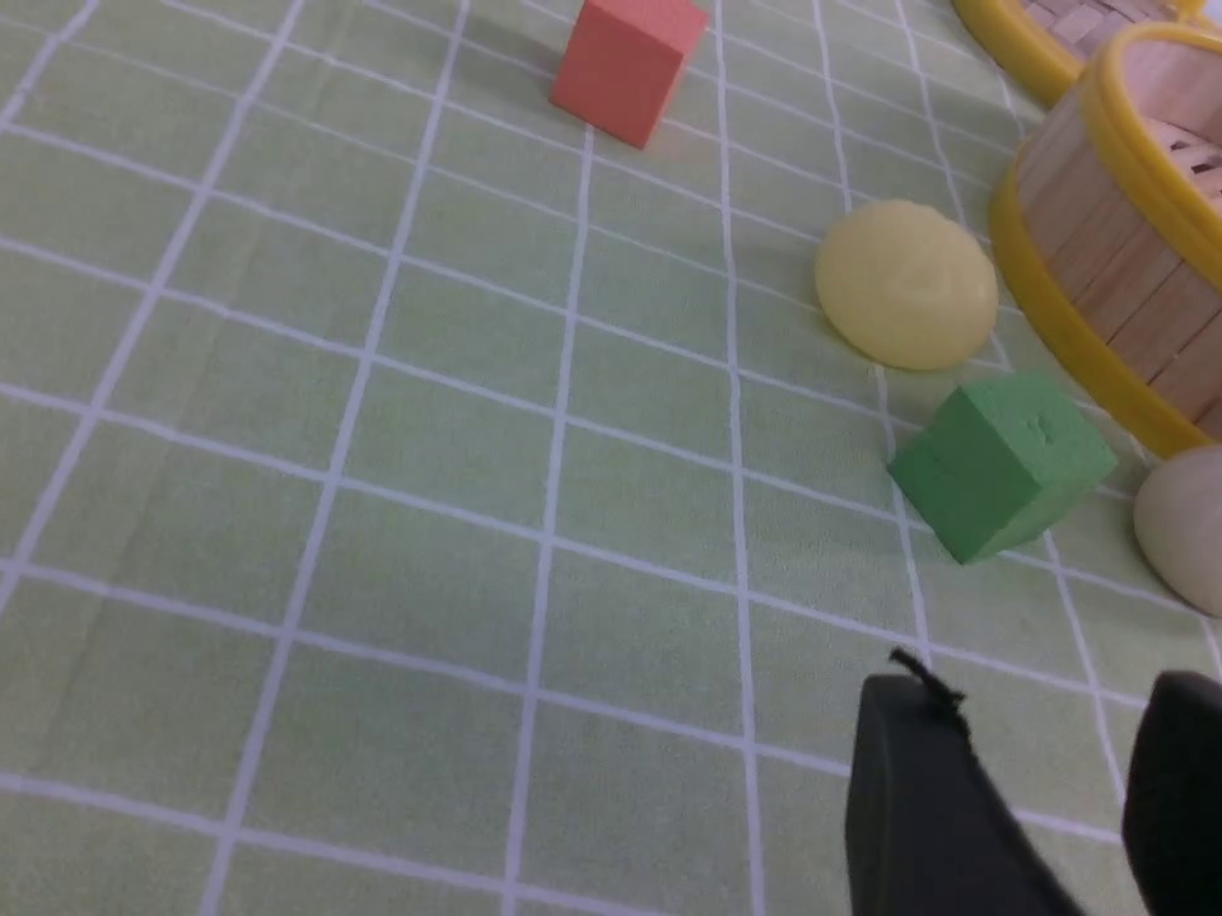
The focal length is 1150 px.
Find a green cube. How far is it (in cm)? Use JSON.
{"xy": [1010, 456], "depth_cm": 28.1}
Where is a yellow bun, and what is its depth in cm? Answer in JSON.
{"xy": [901, 265], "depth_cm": 32.8}
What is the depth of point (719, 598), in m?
0.260
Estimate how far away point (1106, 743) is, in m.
0.277
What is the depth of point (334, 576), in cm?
22.6
